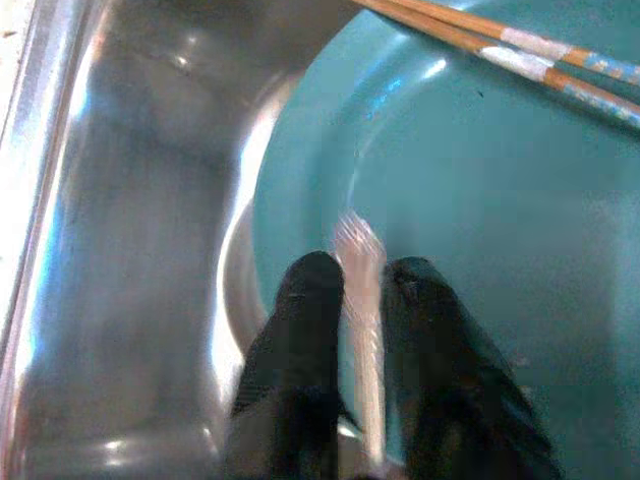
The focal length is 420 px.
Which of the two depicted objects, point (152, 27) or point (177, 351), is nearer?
point (152, 27)

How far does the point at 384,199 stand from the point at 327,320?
13.1 centimetres

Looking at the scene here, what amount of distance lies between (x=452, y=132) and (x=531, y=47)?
0.144ft

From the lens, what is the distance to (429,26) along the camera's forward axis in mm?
189

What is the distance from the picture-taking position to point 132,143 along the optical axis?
0.959 ft

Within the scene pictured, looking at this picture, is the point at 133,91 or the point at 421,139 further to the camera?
the point at 133,91

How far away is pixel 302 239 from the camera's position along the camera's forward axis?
0.648 feet

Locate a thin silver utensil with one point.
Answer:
(361, 289)

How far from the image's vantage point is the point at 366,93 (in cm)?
20.8

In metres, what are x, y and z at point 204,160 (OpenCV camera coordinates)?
(-0.091, -0.063, 0.323)

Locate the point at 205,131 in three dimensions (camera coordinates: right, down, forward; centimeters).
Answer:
(-8.9, -8.4, 31.8)

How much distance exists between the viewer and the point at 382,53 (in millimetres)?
204

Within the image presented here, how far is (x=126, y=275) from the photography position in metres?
0.29

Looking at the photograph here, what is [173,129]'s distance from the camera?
12.03 inches

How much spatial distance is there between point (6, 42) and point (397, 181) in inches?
13.12

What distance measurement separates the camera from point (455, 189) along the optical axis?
175 mm

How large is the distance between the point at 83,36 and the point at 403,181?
245 mm
